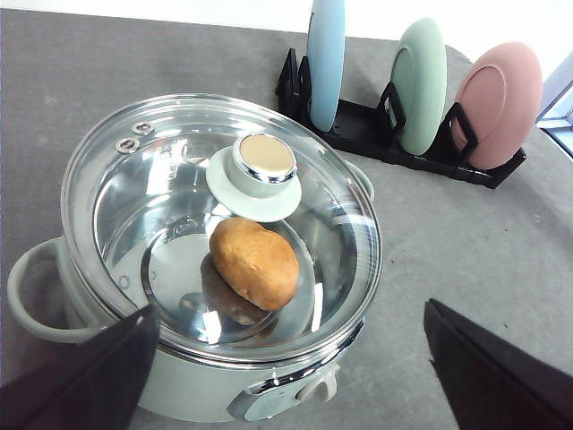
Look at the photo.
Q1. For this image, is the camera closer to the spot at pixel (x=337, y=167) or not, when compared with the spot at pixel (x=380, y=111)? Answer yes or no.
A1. yes

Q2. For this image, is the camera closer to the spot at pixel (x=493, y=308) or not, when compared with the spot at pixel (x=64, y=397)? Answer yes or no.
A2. no

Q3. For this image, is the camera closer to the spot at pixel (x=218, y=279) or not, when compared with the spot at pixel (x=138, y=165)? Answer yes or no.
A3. no

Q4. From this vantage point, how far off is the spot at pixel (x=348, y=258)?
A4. Around 0.367 m.

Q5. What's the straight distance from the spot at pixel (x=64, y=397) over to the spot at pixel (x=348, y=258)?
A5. Around 0.302 m, point to point.

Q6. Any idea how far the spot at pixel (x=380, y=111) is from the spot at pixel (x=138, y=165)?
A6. I'd say 0.489 m.

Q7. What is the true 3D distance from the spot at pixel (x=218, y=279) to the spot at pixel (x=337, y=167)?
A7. approx 0.156 m

